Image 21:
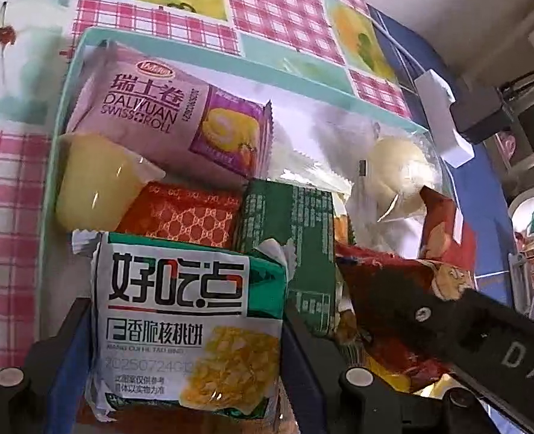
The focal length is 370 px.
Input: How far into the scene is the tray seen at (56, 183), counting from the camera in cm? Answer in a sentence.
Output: The camera's distance to the tray seen at (56, 183) comes out to 12.9 cm.
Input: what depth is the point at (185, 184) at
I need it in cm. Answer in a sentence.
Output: The distance from the camera to the point at (185, 184) is 17.4 cm.
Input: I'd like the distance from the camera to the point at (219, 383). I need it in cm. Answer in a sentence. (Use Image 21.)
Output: In camera coordinates, the point at (219, 383) has a depth of 9.9 cm.
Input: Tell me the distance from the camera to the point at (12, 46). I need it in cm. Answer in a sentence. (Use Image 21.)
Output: The camera's distance to the point at (12, 46) comes out to 16.1 cm.
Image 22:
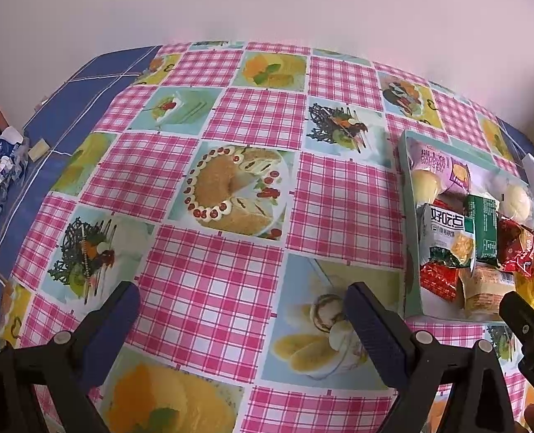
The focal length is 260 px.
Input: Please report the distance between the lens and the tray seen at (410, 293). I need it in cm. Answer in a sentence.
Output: From where the picture was taken, the tray seen at (410, 293) is about 19.6 cm away.
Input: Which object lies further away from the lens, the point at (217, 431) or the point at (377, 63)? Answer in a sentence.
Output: For the point at (217, 431) versus the point at (377, 63), the deeper object is the point at (377, 63).
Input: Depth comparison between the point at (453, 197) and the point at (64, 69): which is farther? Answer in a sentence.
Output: Checking the point at (453, 197) against the point at (64, 69), the farther from the camera turns out to be the point at (64, 69).
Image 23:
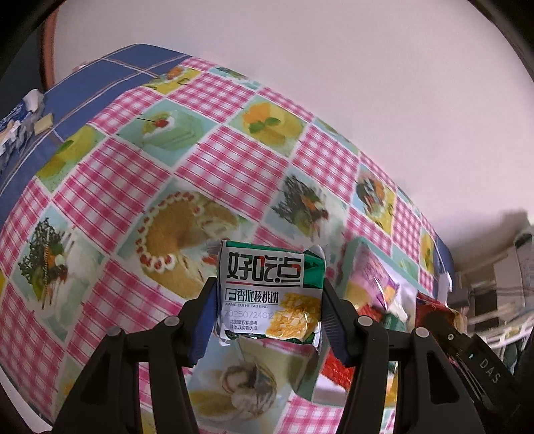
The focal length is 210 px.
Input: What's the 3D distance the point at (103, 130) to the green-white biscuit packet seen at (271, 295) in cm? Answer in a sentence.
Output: The distance from the point at (103, 130) to the green-white biscuit packet seen at (271, 295) is 31.1 cm.
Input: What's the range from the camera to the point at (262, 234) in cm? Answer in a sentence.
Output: The point at (262, 234) appears at a camera distance of 24.1 cm.
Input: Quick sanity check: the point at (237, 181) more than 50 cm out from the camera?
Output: no
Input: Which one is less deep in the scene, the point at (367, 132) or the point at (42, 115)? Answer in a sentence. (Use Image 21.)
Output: Depth-wise, of the point at (367, 132) and the point at (42, 115), the nearer is the point at (42, 115).
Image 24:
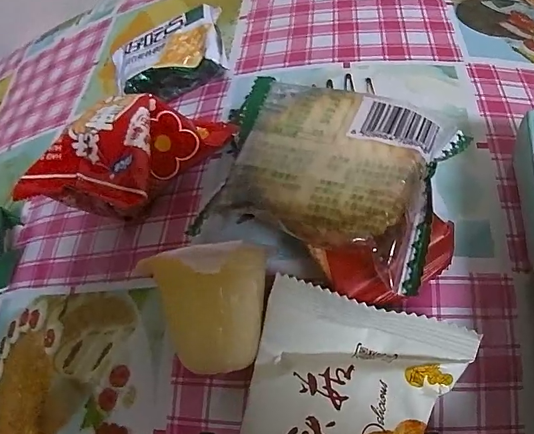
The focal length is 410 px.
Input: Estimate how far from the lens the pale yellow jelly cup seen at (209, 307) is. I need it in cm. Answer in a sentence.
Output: The depth of the pale yellow jelly cup seen at (209, 307) is 11.5 cm.
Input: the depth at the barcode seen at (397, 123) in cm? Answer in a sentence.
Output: Measured from the camera, the barcode seen at (397, 123) is 11.5 cm away.
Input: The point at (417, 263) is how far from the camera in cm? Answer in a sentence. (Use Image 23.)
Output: The camera's distance to the point at (417, 263) comes out to 36.3 cm.
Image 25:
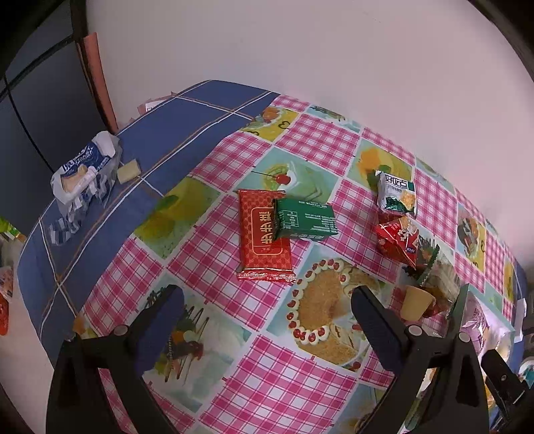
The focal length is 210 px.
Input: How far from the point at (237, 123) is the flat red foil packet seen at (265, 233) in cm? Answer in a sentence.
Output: The estimated distance from the point at (237, 123) to the flat red foil packet seen at (265, 233) is 23.7 cm.
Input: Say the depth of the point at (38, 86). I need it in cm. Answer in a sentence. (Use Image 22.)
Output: The estimated depth of the point at (38, 86) from the camera is 55.9 cm.
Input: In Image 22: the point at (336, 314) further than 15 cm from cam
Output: yes
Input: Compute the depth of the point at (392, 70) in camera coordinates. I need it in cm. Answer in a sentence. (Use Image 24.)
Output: The range from the camera to the point at (392, 70) is 19.5 cm.
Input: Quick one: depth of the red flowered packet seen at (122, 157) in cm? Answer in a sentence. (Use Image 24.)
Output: The red flowered packet seen at (122, 157) sits 14.4 cm from the camera.
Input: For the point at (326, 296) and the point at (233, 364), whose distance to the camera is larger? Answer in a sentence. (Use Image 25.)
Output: Of the point at (326, 296) and the point at (233, 364), the one with the larger depth is the point at (326, 296).
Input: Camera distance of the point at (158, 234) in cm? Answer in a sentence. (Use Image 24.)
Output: The point at (158, 234) has a depth from the camera of 17.4 cm.
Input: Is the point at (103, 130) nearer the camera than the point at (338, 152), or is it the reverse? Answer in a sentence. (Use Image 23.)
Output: Comparing the point at (103, 130) and the point at (338, 152), the smaller distance from the camera belongs to the point at (103, 130).
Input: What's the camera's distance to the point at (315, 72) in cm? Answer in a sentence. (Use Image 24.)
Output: The point at (315, 72) has a depth from the camera of 20.6 cm.
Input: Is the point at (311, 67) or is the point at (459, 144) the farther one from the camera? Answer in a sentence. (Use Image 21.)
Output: Comparing the point at (459, 144) and the point at (311, 67), the more distant object is the point at (459, 144).
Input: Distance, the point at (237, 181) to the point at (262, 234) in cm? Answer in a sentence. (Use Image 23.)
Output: The point at (237, 181) and the point at (262, 234) are 7.6 cm apart.
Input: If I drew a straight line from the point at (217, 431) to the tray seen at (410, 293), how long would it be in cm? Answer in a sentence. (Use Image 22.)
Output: The real-world distance between the point at (217, 431) and the tray seen at (410, 293) is approximately 20.0 cm.
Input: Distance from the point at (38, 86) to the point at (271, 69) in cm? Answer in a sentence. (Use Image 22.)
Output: The estimated distance from the point at (38, 86) to the point at (271, 69) is 90.0 cm.
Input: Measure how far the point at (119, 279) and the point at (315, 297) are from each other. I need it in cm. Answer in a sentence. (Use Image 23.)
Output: Measured point to point, the point at (119, 279) and the point at (315, 297) are 17.8 cm apart.
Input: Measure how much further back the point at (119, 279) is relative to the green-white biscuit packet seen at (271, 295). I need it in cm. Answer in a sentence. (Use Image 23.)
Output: The distance from the camera to the point at (119, 279) minus the distance to the green-white biscuit packet seen at (271, 295) comes out to 6.1 cm.
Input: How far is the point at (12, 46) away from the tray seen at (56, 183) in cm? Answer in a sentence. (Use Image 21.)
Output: The segment joining the point at (12, 46) and the tray seen at (56, 183) has a length of 11.1 cm.
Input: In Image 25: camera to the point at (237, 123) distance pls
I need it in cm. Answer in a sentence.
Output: The z-distance from the camera to the point at (237, 123) is 34.0 cm.
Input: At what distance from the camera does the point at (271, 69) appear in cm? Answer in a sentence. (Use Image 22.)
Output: From where the picture was taken, the point at (271, 69) is about 37.6 cm away.
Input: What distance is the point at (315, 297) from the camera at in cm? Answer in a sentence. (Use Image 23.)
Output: Looking through the camera, the point at (315, 297) is about 10.0 cm away.
